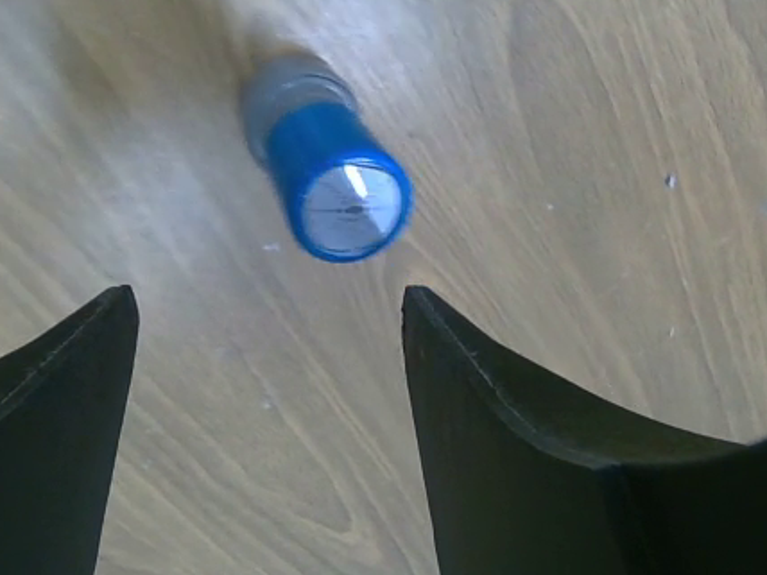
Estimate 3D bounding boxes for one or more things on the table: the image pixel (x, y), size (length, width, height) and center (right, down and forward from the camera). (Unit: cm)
- blue cylindrical bottle: [343, 194]; [2.9, 2.7, 6.4]; [-1.7, -3.6, 17.0] cm

